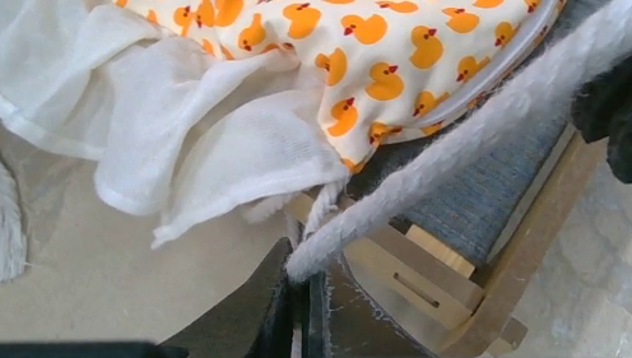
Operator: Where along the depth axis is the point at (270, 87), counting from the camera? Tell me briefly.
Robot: About 22.9 cm.
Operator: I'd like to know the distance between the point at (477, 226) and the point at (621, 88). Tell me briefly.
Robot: 16.0 cm or so.
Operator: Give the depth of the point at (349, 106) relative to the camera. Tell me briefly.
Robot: Somewhere near 21.3 cm.
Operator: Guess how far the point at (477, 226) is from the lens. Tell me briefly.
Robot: The depth is 22.2 cm.
